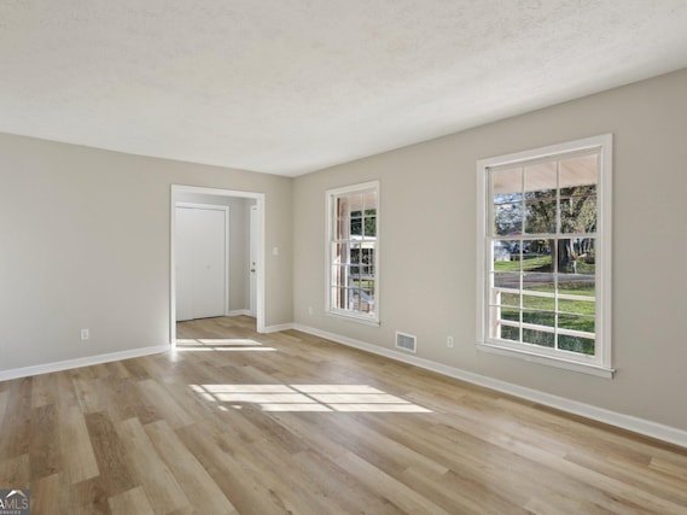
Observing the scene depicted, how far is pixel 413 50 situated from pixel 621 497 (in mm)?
2801

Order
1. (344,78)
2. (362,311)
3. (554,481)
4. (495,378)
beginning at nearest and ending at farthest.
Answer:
(554,481)
(344,78)
(495,378)
(362,311)

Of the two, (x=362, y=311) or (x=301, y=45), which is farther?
(x=362, y=311)

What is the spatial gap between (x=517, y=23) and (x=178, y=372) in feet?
13.9

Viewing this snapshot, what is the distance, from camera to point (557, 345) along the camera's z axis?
10.7 ft

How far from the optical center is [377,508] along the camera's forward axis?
1.95m

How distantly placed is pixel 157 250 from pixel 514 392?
14.5 feet

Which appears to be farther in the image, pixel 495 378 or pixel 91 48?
pixel 495 378

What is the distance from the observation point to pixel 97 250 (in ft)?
14.4

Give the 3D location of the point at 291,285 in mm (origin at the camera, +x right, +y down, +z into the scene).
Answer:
(-876, 465, 6326)

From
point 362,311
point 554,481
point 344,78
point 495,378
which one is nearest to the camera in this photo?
point 554,481

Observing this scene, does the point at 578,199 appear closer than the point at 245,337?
Yes

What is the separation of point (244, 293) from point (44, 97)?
5.16 m

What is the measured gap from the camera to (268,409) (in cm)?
315

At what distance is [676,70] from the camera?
2599 mm

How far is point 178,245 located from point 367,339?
4.04 meters

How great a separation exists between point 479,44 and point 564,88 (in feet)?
3.49

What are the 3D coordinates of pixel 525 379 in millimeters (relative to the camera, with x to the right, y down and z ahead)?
(1627, 1089, 3393)

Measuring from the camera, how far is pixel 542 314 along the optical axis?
3.38 m

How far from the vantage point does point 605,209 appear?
291 cm

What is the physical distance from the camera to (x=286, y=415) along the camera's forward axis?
304cm

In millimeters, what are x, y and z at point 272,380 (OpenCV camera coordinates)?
(-733, 1262, 3861)

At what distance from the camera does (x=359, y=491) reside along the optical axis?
82.4 inches
